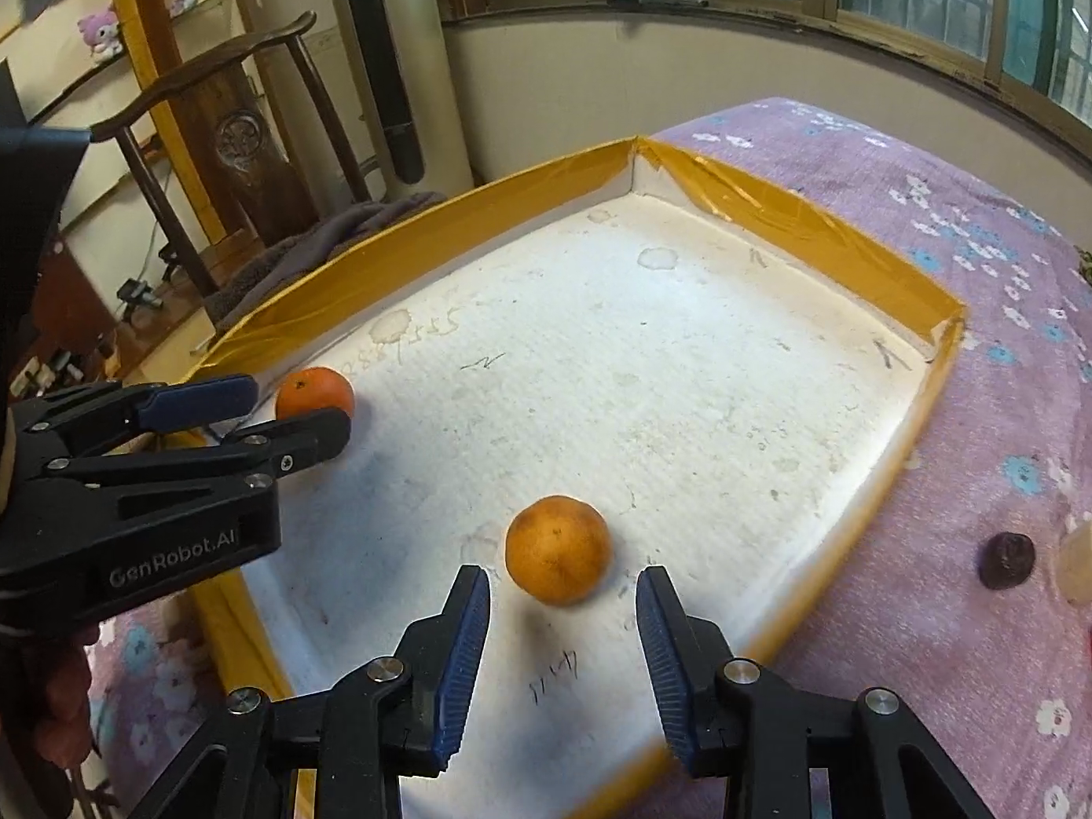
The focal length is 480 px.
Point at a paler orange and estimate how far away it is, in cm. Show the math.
Location: (558, 549)
Edges: (514, 518), (602, 579)
Apparent size = √((602 − 514)² + (579 − 518)²) = 107 px
Real size ≈ 3.1 cm
Depth = focal length × real size / apparent size = 480 × 3.1 / 107 = 13.9 cm
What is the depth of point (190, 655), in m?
0.14
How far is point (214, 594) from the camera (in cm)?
12.1
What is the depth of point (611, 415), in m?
0.19
